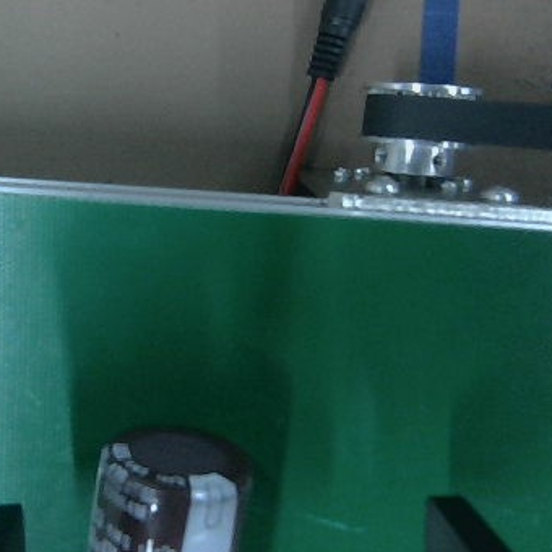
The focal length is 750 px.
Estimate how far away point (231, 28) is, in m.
0.213
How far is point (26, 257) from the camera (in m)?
0.159
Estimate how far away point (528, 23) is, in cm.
21.0
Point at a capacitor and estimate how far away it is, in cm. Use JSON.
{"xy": [172, 489], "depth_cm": 14.0}
